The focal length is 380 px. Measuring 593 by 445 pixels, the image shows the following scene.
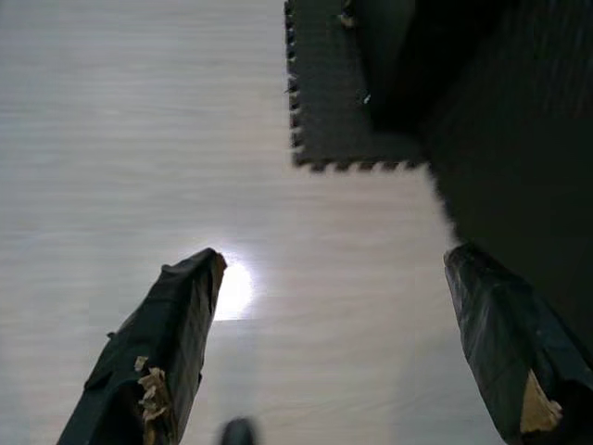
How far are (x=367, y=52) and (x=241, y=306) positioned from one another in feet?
2.236

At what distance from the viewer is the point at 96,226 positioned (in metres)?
0.800

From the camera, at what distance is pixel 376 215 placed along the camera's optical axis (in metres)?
0.833

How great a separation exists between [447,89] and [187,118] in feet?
1.964

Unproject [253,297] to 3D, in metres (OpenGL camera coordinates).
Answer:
(-0.082, -0.155, -0.752)

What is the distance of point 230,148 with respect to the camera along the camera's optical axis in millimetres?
890

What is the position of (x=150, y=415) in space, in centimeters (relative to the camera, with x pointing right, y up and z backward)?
(-2.4, -3.3, -6.4)

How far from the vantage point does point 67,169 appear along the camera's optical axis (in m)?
0.841

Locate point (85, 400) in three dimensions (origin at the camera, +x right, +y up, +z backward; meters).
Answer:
(-0.033, -0.029, -0.061)

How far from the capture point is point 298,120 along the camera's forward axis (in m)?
0.927

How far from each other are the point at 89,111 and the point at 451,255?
97.5 cm

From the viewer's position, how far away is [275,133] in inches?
35.97

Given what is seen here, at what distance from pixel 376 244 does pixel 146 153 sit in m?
0.557

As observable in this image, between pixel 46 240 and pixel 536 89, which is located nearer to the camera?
pixel 536 89

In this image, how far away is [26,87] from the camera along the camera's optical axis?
3.028 feet

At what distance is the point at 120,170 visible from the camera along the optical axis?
0.849 metres

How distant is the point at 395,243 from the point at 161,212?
0.506m

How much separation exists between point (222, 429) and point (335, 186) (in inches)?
20.75

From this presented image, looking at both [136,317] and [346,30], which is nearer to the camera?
[136,317]

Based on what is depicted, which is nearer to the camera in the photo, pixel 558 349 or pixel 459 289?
pixel 558 349

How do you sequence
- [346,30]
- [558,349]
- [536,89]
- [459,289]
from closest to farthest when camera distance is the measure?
1. [558,349]
2. [459,289]
3. [536,89]
4. [346,30]

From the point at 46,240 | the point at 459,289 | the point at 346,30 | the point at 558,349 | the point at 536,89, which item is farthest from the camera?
the point at 346,30

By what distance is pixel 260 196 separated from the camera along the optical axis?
842mm
